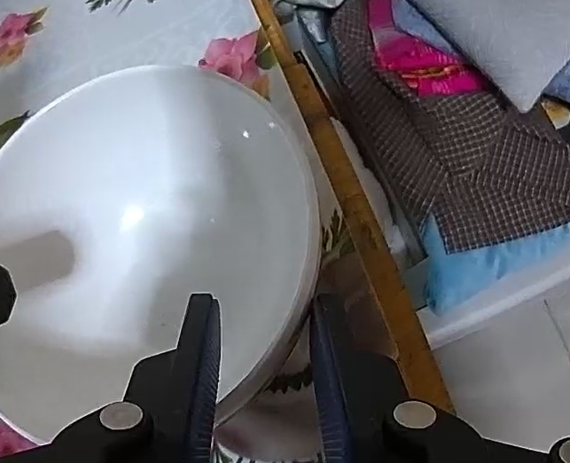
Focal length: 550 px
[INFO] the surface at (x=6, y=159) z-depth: 16 centimeters
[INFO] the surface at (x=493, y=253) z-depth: 47 centimeters
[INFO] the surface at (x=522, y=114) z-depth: 47 centimeters
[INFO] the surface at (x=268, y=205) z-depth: 15 centimeters
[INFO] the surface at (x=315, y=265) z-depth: 13 centimeters
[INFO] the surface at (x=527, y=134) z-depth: 47 centimeters
